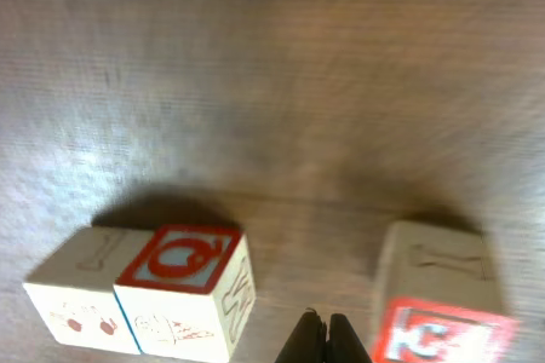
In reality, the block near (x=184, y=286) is 4.5 centimeters wide.
